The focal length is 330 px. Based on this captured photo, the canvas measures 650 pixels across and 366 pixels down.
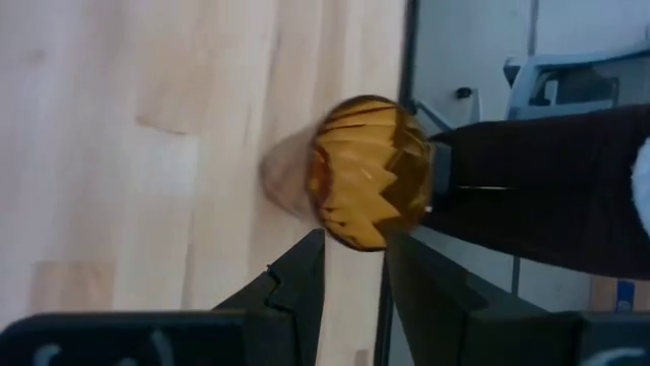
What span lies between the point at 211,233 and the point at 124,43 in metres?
0.147

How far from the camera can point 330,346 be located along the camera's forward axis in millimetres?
316

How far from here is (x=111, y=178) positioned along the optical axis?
0.222 meters

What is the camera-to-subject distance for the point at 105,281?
22.2 cm

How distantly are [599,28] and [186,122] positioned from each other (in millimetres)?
3258

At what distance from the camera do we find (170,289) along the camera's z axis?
24.3 centimetres

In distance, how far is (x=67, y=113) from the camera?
20.8cm

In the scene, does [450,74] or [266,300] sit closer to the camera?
[266,300]

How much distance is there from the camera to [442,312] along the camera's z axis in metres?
0.066

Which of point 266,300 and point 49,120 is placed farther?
point 49,120

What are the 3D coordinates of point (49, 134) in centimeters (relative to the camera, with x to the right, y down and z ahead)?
(-17.5, -3.2, 20.4)

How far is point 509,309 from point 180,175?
0.774 feet

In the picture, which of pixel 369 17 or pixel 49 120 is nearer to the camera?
pixel 49 120

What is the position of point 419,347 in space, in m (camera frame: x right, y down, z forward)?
(0.022, 0.039, 0.079)

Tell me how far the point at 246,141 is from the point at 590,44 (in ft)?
10.125

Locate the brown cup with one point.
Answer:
(371, 174)

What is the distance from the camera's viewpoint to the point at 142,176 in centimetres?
23.1

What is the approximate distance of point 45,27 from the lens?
202mm
